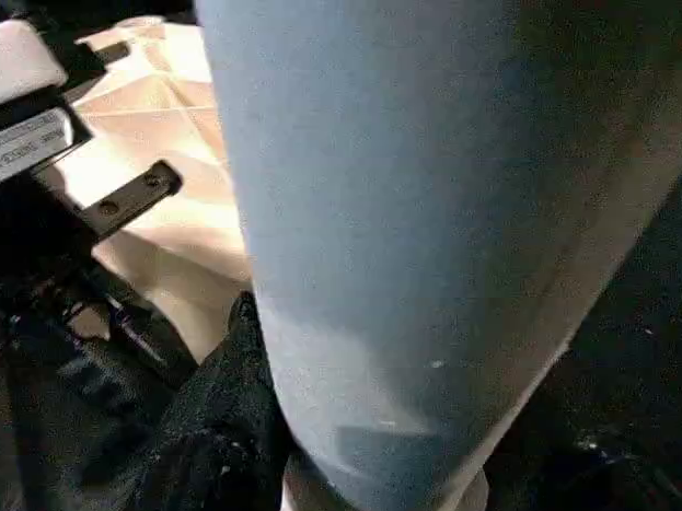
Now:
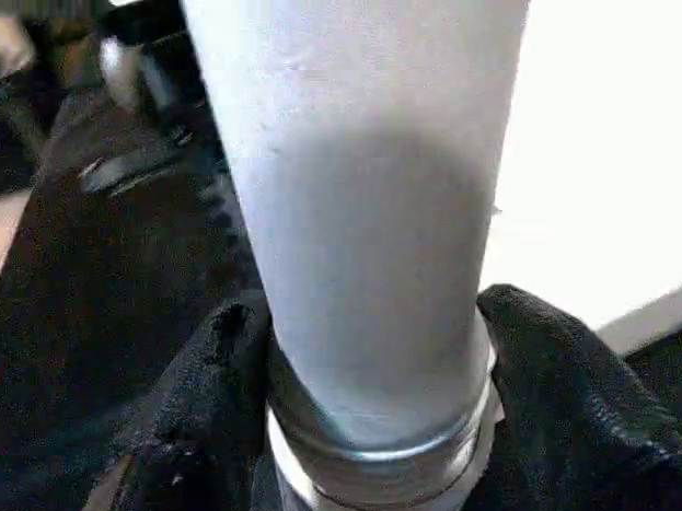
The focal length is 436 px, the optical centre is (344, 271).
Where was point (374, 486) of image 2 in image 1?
out of view
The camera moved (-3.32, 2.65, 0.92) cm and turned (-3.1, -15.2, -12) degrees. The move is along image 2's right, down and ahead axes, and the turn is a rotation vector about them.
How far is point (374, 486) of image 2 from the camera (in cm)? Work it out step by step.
In image 1: out of view, so can't triangulate
Depth ≈ 8.2 cm
